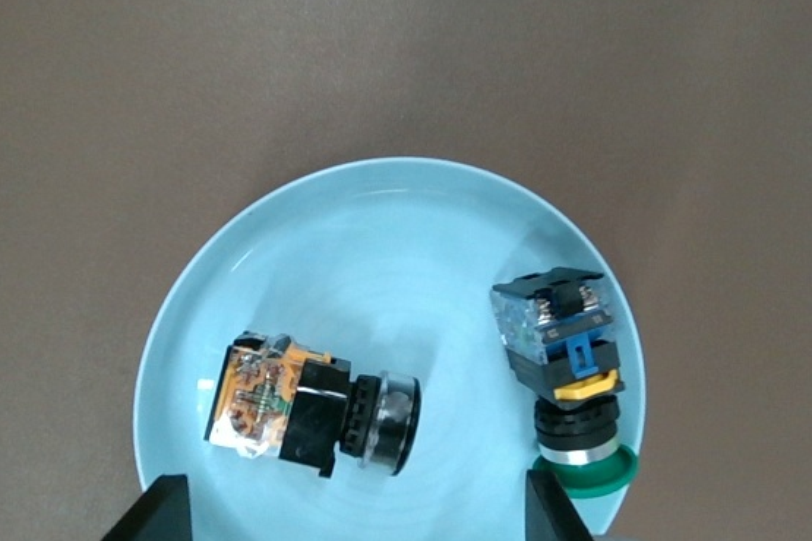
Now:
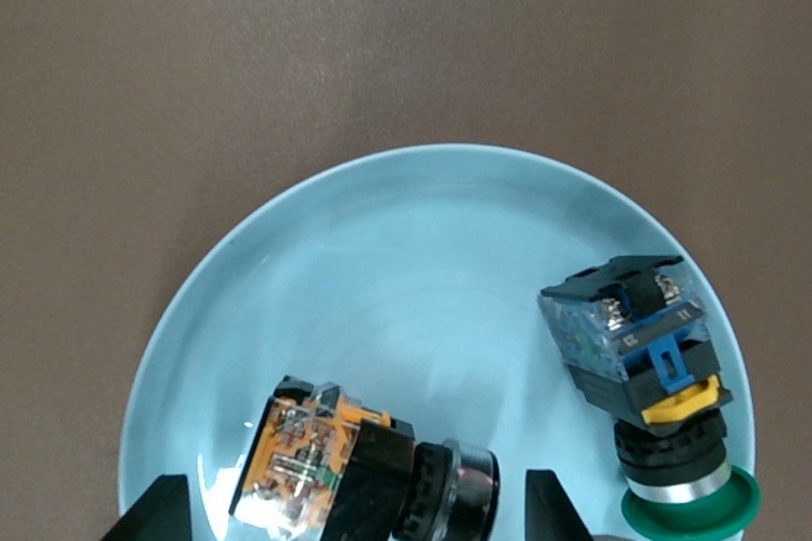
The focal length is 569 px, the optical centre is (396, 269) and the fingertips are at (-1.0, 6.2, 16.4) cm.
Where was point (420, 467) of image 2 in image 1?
[356, 393]
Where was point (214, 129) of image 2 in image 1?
[244, 117]
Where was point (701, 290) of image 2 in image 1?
[616, 302]
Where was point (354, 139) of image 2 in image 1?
[358, 142]
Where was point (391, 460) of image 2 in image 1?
[331, 389]
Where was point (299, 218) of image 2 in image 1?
[301, 204]
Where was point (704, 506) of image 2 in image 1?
[593, 469]
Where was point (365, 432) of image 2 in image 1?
[308, 368]
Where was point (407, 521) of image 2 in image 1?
[347, 435]
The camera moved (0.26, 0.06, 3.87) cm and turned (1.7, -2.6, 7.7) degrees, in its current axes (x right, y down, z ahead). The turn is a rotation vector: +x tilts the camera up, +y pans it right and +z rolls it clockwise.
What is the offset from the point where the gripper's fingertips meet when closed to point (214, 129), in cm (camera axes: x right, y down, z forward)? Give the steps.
Match in image 1: (244, 117)
Lens distortion: small
Corrected for the turn = (244, 117) rotated by (-1.7, 2.6, -7.7) degrees = (255, 156)
Shift in x = 255 - 214 = 41 px
Pixels from centre = 255 - 396 = -141 px
Depth = (focal length · move right - pixels from centre · move ahead) / shift = (569 · 0.26 - (-141) · 3.87) / 41 = (147.94 - (-545.67)) / 41 = 693.61 / 41 = 16.9 cm
Right of the camera = (x - centre x) · depth / focal length = (214 - 396) · 16.9 / 569 = -5.4 cm
Down from the camera = (y - centre y) · depth / focal length = (129 - 269) · 16.9 / 569 = -4.2 cm
From the fingertips = (right, down, depth) - fingertips = (-5.4, -4.2, 16.9) - (-1.0, 6.2, 16.4) = (-4.4, -10.4, 0.5) cm
Would closing now pinch that exact spot? no
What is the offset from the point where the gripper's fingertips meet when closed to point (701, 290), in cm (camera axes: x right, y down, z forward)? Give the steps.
Match in image 1: (616, 302)
Lens distortion: small
Corrected for the turn = (616, 302) rotated by (-1.7, 2.6, -7.7) degrees = (650, 288)
Shift in x = 650 - 701 = -51 px
Pixels from centre = 650 - 396 = 254 px
Depth = (focal length · move right - pixels from centre · move ahead) / shift = (569 · 0.26 - 254 · 3.87) / (-51) = (147.94 - 982.98) / (-51) = -835.04 / (-51) = 16.4 cm
Right of the camera = (x - centre x) · depth / focal length = (701 - 396) · 16.4 / 569 = 8.8 cm
Down from the camera = (y - centre y) · depth / focal length = (290 - 269) · 16.4 / 569 = 0.6 cm
From the fingertips = (right, down, depth) - fingertips = (8.8, 0.6, 16.4) - (-1.0, 6.2, 16.4) = (9.8, -5.6, 0.0) cm
Would closing now pinch that exact spot? no
